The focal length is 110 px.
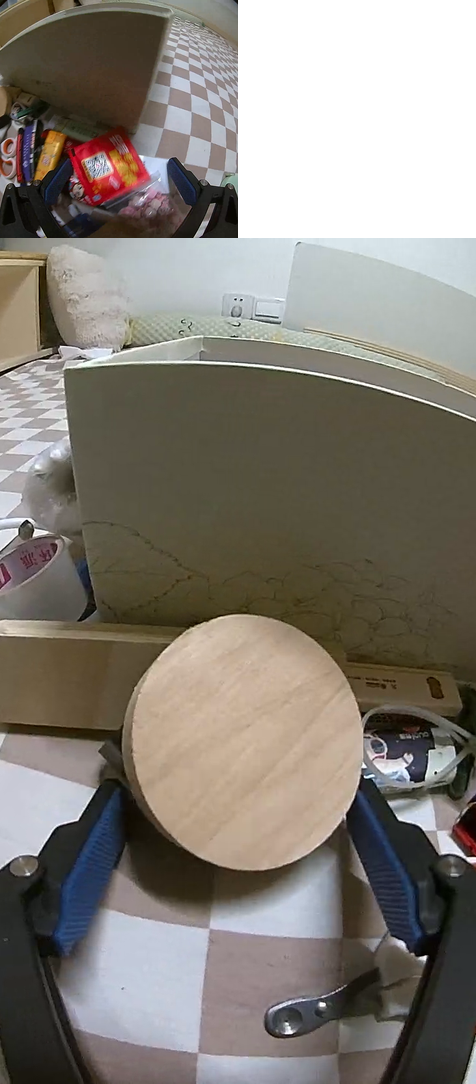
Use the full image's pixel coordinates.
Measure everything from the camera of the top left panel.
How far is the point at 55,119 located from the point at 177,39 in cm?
40.7

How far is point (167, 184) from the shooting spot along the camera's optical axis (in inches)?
3.70

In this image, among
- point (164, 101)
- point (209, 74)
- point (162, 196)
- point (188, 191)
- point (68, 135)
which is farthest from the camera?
point (209, 74)

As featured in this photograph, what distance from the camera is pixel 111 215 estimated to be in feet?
0.275

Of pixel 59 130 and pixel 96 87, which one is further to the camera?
pixel 59 130

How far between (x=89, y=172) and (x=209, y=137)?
161 mm

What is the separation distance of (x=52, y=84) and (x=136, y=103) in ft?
0.271

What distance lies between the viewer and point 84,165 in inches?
3.90

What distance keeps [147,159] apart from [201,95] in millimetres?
151

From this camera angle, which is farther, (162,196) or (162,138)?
(162,138)

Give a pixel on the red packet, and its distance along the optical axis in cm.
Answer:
(108,165), 10.0 cm

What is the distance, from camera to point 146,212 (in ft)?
0.241

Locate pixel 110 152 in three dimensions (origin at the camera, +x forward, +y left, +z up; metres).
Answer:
(0.107, 0.009, -0.032)

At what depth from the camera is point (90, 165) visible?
0.099 meters

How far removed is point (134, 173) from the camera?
97 mm

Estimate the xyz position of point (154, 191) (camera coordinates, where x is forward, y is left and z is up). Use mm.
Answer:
(87, -33, -68)

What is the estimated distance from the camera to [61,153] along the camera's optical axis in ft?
0.343

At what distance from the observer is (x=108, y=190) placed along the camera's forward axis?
0.088 m
